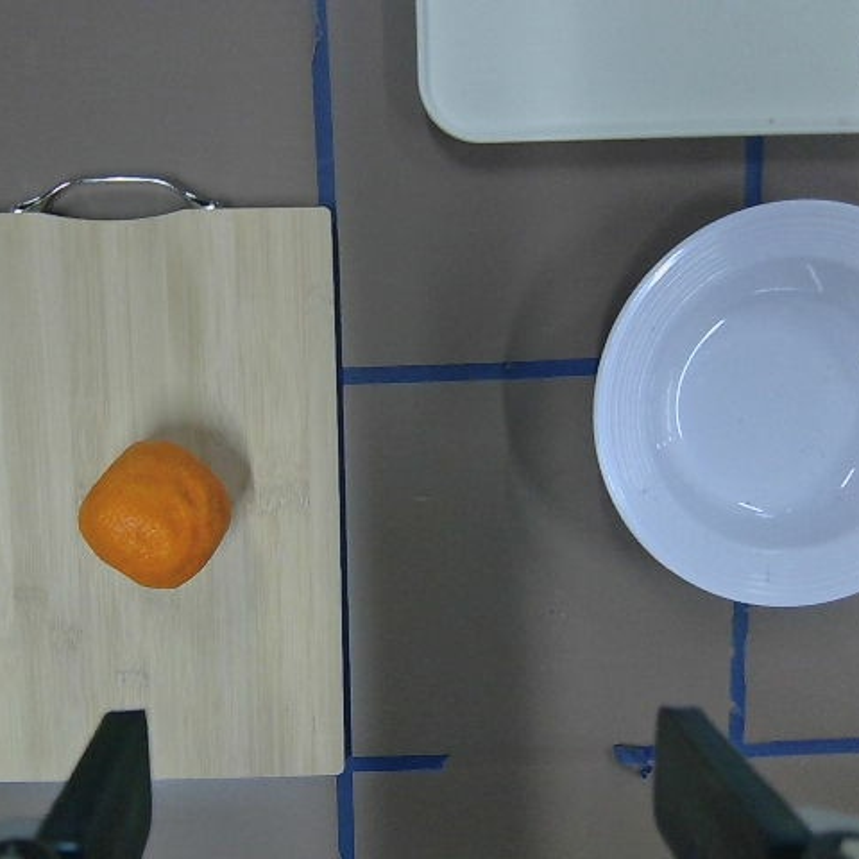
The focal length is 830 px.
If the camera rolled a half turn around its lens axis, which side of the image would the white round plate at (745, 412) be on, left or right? Left
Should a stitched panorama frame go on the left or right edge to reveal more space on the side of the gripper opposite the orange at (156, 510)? Right
